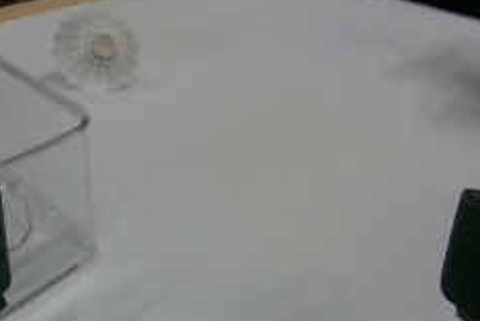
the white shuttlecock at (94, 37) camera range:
33.7 cm
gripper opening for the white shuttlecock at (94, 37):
6.3 cm
